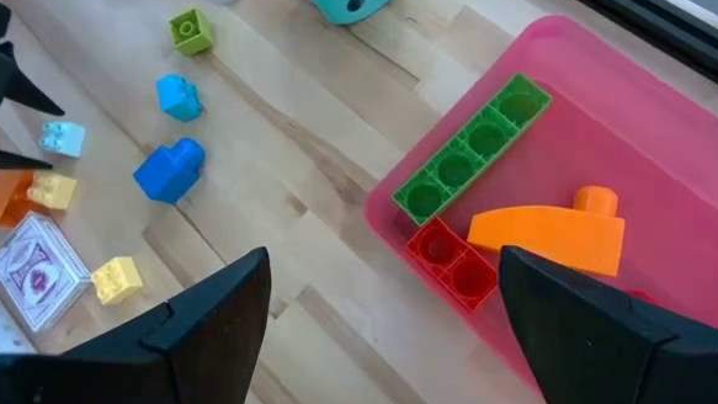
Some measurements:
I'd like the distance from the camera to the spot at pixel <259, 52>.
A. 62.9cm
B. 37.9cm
B
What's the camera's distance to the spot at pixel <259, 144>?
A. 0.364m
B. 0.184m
A
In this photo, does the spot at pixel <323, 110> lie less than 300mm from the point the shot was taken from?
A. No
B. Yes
A
